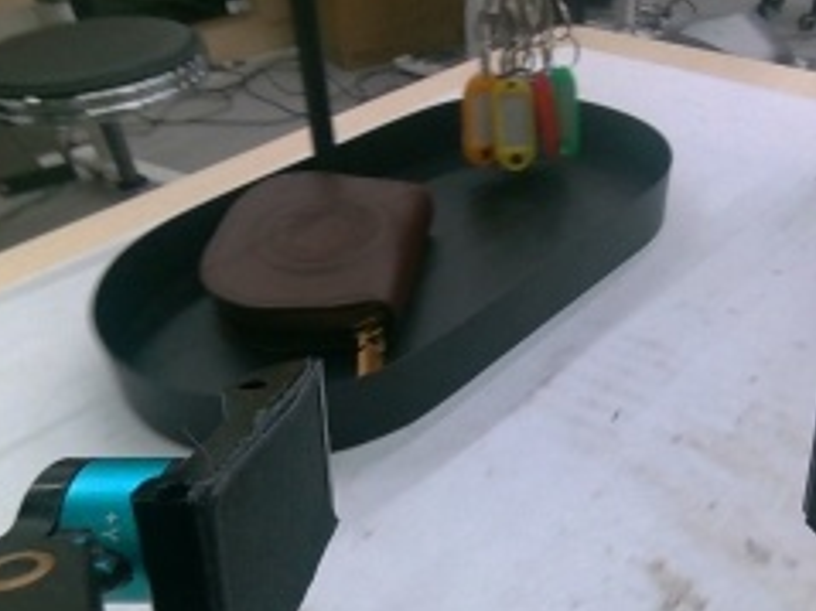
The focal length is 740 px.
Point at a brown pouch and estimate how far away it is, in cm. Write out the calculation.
Pixel: (322, 237)
Edge pixels: (207, 249), (414, 275)
Span in the image = sqrt((414 - 207)**2 + (275 - 249)**2) = 209 px
Physical span ~ 8.6 cm
Depth = focal length * physical span / span in the image = 740 * 8.6 / 209 = 30.4 cm
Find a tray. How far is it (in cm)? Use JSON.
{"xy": [537, 230], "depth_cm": 37.5}
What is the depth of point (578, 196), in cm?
40.1
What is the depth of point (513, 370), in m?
0.29
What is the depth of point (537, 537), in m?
0.23
